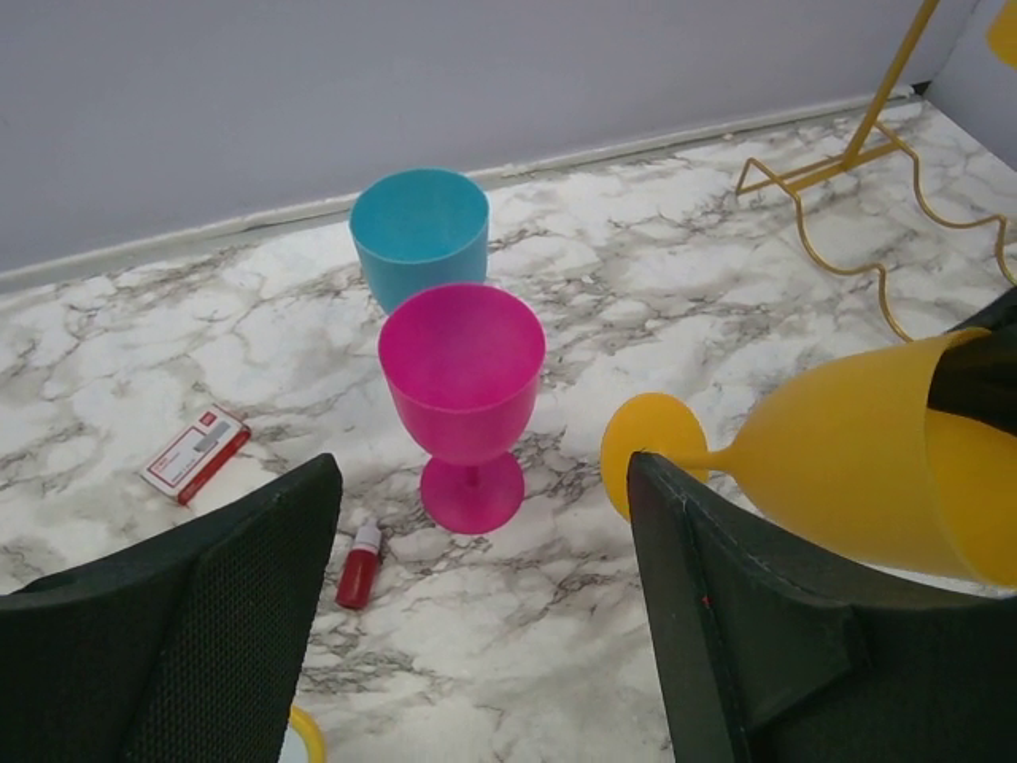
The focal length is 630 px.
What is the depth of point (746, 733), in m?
0.079
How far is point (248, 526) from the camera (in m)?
0.097
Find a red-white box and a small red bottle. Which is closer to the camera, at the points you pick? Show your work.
Red-white box: at (210, 441), depth ~ 44.7 cm
Small red bottle: at (358, 576), depth ~ 39.3 cm
Comparison: 39.3 < 44.7
Closer to the camera: small red bottle
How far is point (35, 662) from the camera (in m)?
0.053
